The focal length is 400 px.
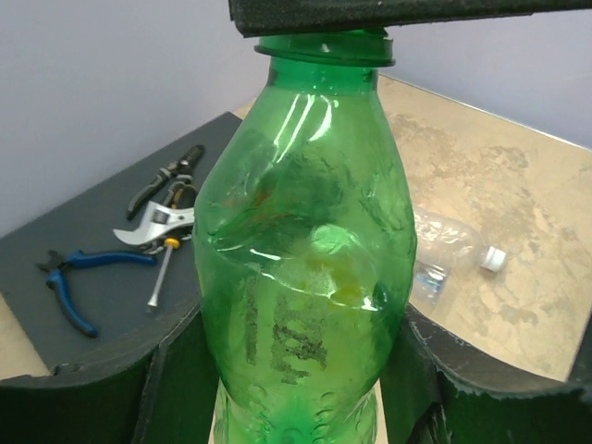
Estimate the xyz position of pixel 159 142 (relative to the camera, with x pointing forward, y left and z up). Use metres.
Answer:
(0.720, 0.239, 0.139)

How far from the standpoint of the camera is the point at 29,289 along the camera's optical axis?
0.525 m

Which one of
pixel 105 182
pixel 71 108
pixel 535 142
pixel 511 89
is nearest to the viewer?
pixel 71 108

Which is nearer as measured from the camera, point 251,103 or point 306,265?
point 306,265

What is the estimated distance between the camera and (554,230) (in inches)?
22.89

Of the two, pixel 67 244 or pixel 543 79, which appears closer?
pixel 67 244

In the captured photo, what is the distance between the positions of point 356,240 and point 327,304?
1.6 centimetres

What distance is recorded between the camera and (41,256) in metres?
0.556

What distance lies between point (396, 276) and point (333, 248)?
0.067ft

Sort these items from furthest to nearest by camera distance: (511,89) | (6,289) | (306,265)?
(511,89) > (6,289) > (306,265)

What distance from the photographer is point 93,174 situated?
2.140ft

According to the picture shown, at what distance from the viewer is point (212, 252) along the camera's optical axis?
0.097 meters

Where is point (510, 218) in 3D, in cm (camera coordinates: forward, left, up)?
(60.3, -33.6, 0.5)

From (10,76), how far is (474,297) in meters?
0.655

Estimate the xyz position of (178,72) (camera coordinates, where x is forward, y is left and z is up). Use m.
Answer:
(0.686, 0.198, 0.252)

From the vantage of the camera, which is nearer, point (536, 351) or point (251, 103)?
point (536, 351)

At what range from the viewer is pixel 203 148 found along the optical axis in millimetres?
679

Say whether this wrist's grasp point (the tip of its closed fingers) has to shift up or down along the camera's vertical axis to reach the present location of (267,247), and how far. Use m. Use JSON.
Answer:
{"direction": "up", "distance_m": 0.019}

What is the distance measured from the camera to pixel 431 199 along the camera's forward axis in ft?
2.093

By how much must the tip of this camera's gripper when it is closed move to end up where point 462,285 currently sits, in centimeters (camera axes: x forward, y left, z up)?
(38.6, -22.8, -6.2)

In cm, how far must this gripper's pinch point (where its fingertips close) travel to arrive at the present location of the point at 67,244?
52.5

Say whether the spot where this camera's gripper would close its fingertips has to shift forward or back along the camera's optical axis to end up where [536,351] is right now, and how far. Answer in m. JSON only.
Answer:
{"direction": "forward", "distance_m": 0.320}

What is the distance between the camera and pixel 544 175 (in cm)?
65.9

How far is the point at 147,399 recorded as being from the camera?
0.072 meters

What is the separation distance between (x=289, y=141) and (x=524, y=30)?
800 millimetres

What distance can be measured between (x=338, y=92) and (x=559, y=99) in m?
0.824

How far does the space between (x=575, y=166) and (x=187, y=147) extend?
0.677 metres
